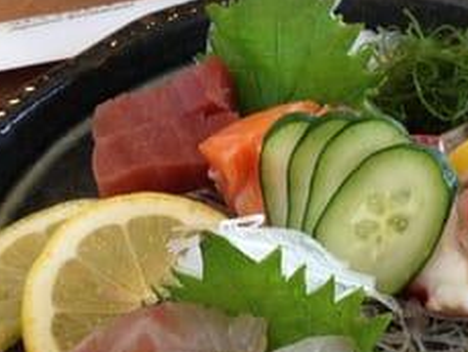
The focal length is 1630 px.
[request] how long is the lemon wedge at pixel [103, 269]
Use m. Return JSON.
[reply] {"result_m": 0.062}
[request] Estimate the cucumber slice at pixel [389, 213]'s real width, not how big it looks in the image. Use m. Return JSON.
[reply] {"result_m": 0.032}
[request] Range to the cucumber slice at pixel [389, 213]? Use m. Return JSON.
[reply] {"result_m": 0.479}
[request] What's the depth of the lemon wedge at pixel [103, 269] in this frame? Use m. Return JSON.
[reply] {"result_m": 0.476}
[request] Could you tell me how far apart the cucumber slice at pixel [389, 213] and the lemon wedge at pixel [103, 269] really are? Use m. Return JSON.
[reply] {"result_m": 0.085}
